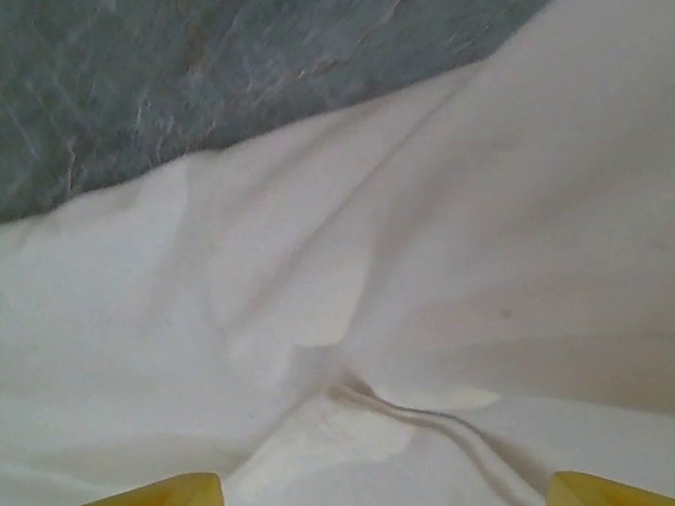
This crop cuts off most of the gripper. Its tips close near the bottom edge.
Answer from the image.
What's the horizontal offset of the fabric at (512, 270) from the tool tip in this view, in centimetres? Right by 3.3 centimetres.
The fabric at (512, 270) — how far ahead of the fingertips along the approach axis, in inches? 2.4 inches.
